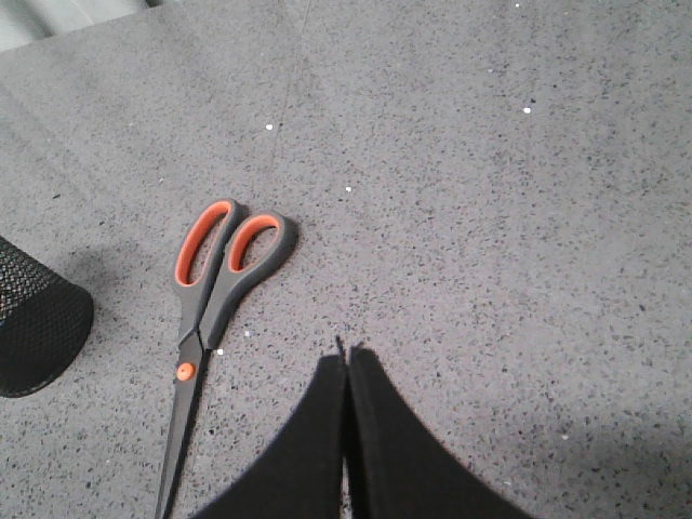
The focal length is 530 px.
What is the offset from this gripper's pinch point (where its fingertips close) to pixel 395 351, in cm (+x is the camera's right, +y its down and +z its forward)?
(2.2, 2.1, 15.1)

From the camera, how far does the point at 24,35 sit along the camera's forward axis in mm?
651

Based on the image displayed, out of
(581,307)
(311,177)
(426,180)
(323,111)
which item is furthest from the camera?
(323,111)

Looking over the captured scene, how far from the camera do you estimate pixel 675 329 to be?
0.757ft

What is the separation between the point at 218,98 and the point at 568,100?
27.7 centimetres

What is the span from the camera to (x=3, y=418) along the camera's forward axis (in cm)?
32.8

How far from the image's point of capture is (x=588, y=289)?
253 mm

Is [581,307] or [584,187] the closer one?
[581,307]

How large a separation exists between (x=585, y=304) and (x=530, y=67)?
175mm

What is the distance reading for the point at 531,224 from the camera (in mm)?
283

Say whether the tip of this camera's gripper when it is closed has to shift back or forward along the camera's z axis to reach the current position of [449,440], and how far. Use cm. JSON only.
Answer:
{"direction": "forward", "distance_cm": 11.9}

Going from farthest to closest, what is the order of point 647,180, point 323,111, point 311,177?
point 323,111, point 311,177, point 647,180

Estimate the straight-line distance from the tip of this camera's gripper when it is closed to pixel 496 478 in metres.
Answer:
0.14

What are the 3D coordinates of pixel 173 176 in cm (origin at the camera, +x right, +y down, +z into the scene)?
(-13.6, -5.5, 41.1)

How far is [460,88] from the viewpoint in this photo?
1.182 ft

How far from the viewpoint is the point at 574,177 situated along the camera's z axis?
290 millimetres

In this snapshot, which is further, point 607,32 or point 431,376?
point 607,32

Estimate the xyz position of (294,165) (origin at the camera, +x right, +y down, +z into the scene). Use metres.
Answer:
(-0.039, -0.058, 0.372)

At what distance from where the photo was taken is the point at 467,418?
0.781 feet

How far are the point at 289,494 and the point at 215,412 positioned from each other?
23.4 centimetres

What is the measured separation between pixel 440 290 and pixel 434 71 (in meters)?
0.18

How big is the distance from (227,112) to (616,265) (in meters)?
0.31

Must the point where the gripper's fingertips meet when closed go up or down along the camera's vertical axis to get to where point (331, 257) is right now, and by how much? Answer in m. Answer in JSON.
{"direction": "up", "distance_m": 0.026}

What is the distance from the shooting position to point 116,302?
1.159 feet

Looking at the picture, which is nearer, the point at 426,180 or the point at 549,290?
the point at 549,290

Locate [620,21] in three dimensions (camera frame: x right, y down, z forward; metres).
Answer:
(0.174, -0.147, 0.345)

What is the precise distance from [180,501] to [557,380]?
18.8cm
